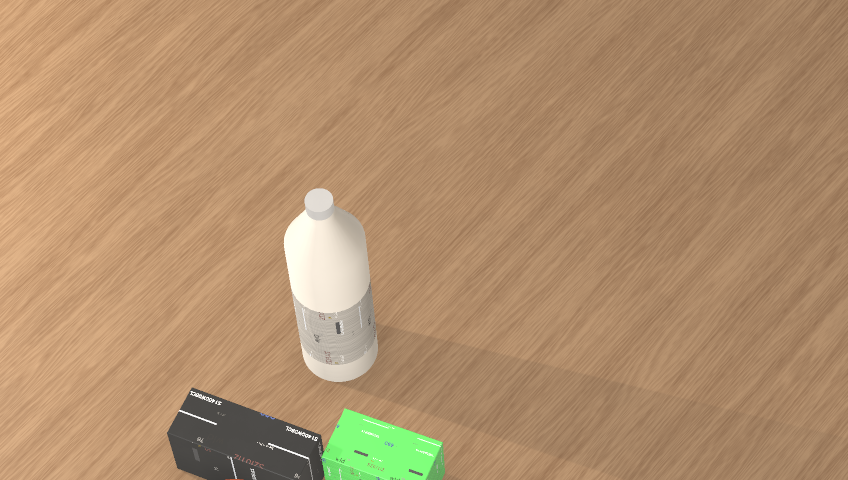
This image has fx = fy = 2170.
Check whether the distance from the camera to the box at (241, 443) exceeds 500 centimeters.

No

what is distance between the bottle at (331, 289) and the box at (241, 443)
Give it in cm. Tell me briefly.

Best guess: 20 centimeters.

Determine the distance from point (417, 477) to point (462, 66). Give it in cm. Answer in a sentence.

I get 62 centimeters.

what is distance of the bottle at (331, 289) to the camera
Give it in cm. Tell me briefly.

Approximately 233 centimeters.

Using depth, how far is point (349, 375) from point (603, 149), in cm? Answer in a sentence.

It comes to 44 centimeters.

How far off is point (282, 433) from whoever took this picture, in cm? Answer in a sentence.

The camera is 236 centimeters from point (282, 433).

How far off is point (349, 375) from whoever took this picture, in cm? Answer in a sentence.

I'd estimate 249 centimeters.

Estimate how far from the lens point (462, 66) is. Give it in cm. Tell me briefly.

Roughly 273 centimeters.

